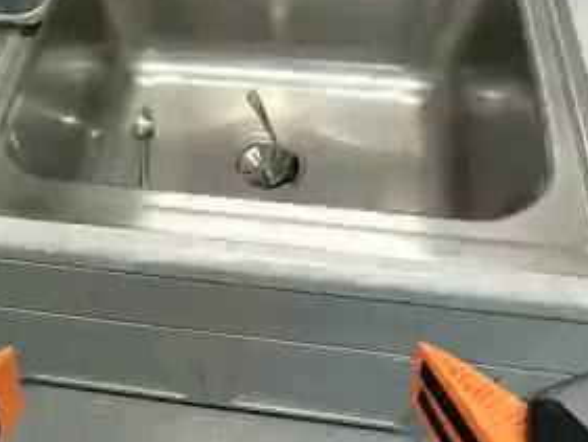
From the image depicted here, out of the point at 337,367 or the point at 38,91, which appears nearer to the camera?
the point at 38,91

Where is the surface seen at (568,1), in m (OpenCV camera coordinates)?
(0.298, -0.242, 0.623)

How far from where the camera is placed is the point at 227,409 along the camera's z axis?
1.187 meters

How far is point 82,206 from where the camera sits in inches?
17.37

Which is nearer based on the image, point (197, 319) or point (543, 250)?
point (543, 250)

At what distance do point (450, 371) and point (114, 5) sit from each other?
0.732 meters

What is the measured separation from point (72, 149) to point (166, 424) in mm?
776

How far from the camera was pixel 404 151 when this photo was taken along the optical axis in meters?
0.769

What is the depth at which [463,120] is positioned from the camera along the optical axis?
70.9 centimetres

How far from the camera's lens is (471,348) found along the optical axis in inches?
22.51

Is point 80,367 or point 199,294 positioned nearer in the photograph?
point 199,294

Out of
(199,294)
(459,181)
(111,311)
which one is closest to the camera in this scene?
(199,294)

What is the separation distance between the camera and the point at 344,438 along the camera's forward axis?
119.0 centimetres

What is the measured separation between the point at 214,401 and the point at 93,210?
758 mm

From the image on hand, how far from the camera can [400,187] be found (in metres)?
0.739

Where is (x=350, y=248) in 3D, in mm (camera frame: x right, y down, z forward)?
(46, 25, 445)

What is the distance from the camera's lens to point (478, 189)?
0.635m

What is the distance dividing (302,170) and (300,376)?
309 mm

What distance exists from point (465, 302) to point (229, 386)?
57.4 cm

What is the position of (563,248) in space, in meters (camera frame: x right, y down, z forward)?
(0.222, 0.025, 0.462)

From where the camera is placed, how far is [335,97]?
812mm

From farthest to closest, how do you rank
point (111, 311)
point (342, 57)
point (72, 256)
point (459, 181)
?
point (342, 57) > point (459, 181) > point (111, 311) > point (72, 256)

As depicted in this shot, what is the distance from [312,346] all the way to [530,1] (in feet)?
1.522
